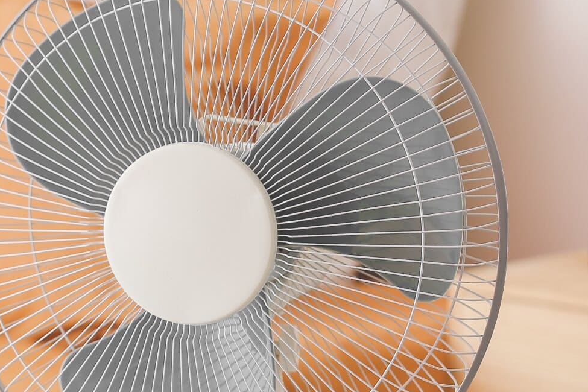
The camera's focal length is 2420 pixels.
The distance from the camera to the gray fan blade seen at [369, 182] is 1.59 m.
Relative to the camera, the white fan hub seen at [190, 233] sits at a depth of 1.59 m.
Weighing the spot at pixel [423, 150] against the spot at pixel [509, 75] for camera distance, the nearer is the spot at pixel [423, 150].
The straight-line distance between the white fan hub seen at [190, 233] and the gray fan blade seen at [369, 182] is 0.12 m.
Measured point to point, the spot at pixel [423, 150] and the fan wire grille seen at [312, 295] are 0.13 m apart.
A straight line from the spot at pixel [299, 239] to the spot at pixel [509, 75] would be 1.11 m long.
